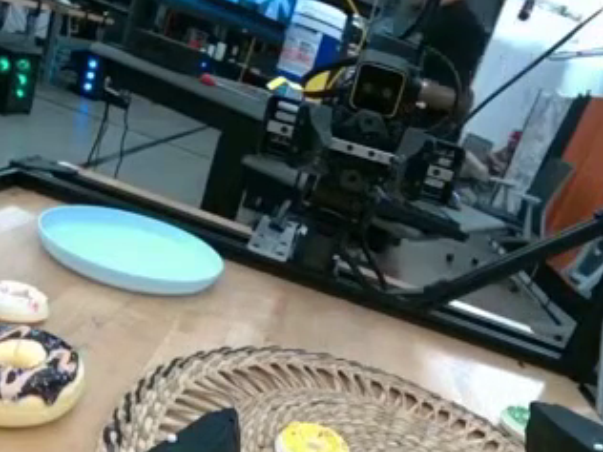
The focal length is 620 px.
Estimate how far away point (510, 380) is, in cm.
71.2
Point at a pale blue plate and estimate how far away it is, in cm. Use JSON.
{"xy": [115, 246], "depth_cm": 61.8}
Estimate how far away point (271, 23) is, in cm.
270.7
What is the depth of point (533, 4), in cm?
435.5
